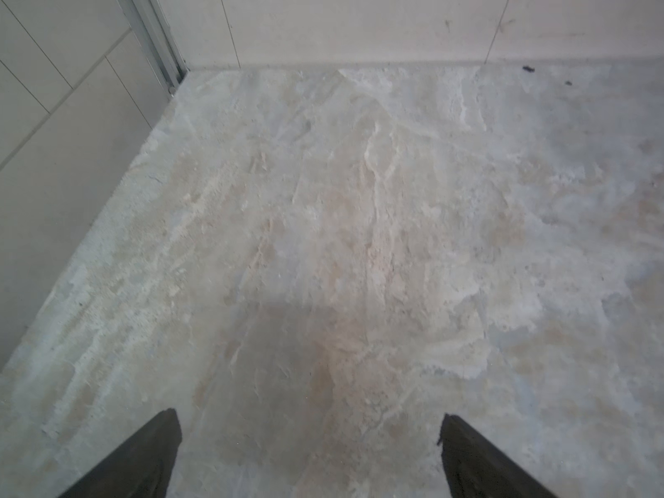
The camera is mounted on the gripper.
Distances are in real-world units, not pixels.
Prompt: Give an estimate of the distance between pixel column 536, row 142 and pixel column 479, row 304.
Response: ~15.3 cm

Prompt: Depth check: is pixel column 479, row 304 in front of pixel column 163, row 241 from the camera's point of view? True or false?
Response: True

Prompt: camera to pixel column 384, row 257 distance pls
Response: ~19.9 cm

Prompt: depth from camera for pixel column 536, row 142
Response: ~24.7 cm

Prompt: Find the depth of pixel column 111, row 289.
Response: ~19.6 cm

Prompt: distance camera pixel column 335, row 260
Response: ~19.9 cm

